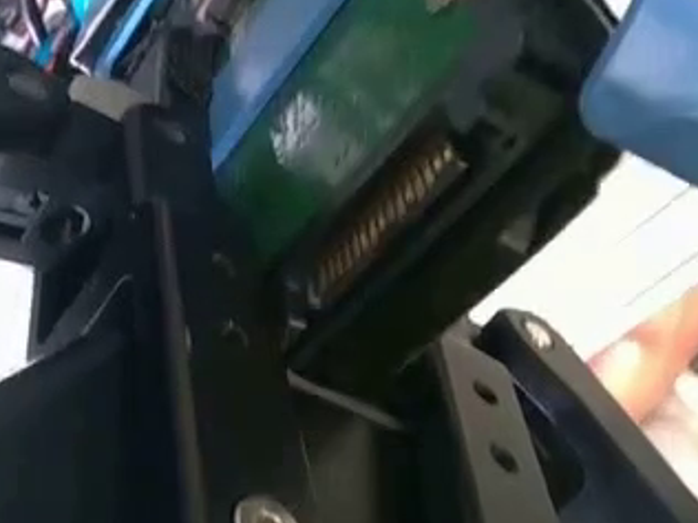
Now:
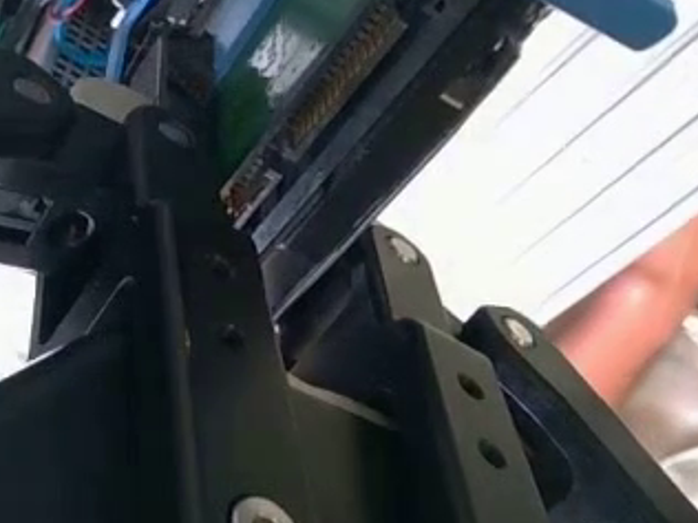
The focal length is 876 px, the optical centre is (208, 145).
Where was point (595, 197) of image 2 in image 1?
[592, 263]
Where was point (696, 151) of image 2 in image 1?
out of view
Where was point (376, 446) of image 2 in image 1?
on the gripper
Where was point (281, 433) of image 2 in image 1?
on the gripper
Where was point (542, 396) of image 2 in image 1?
on the gripper
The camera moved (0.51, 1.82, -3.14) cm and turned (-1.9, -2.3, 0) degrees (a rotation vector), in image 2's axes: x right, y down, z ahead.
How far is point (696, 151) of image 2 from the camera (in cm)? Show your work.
In image 1: out of view, so can't triangulate
Estimated depth ≈ 45.8 cm
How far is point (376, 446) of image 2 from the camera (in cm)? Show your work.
In image 1: it moves with the camera, so can't triangulate
Estimated depth ≈ 8.9 cm
